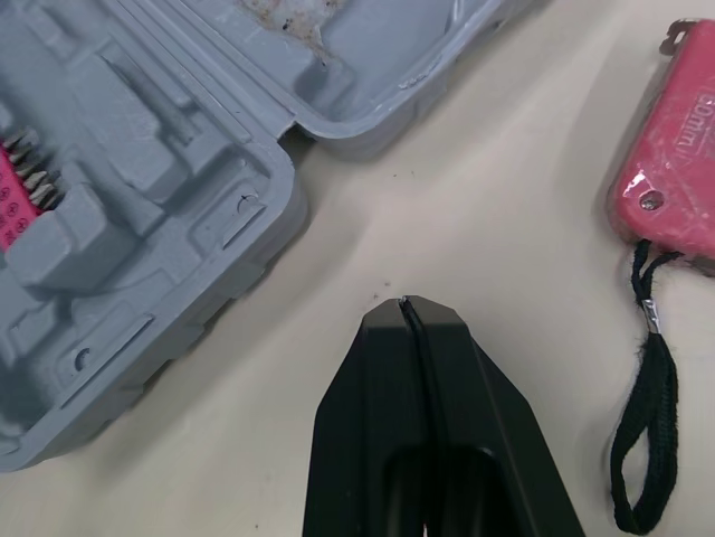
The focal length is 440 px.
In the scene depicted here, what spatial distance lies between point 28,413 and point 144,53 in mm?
127

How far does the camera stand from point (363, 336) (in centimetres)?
7.6

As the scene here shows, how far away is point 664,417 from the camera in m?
0.10

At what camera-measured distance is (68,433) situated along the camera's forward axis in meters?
0.12

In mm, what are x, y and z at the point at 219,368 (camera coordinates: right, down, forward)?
(-43, 30, 132)

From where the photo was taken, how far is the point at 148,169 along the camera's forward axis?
0.14 meters

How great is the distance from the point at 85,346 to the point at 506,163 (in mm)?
142

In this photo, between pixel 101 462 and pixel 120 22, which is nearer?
pixel 101 462

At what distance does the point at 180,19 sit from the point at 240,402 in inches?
5.14

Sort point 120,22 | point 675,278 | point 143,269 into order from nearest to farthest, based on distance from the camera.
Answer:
point 675,278
point 143,269
point 120,22

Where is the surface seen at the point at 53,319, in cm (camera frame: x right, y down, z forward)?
(-9.7, 1.6, 13.6)

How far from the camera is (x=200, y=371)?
133 millimetres

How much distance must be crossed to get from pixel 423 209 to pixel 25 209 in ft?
0.44

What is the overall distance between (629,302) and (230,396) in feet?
0.38

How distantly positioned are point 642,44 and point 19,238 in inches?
8.05

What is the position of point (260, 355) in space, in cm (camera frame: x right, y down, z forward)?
(-3.0, 2.6, 13.1)

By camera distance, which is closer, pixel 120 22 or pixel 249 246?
pixel 249 246

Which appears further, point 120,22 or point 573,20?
point 120,22

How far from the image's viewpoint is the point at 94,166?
15.5cm

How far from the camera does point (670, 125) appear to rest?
0.11m

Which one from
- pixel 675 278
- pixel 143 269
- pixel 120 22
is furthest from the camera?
pixel 120 22

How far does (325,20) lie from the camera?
14.8cm

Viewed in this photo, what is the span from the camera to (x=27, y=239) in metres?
0.14
